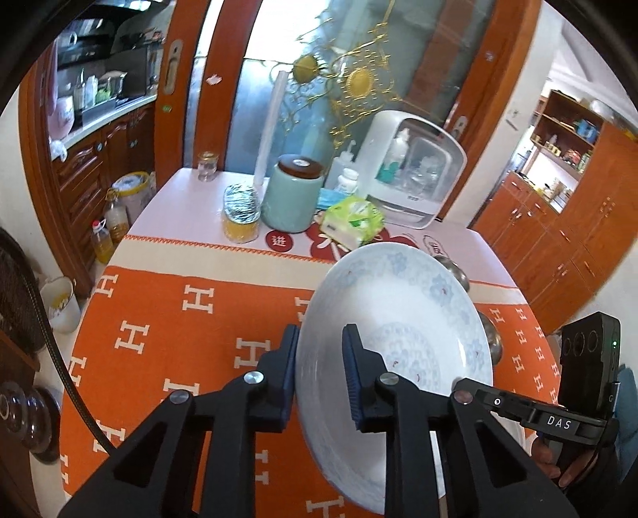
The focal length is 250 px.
Operator: need width of the jar at (291, 197)
(in cm)
Robot: around 9.9 cm
Operator: distance from camera to the jar at (291, 197) in cm?
Robot: around 43.2 cm
Operator: How far into the scene is the big plate, counting from the camera in cm?
Robot: around 17.8 cm
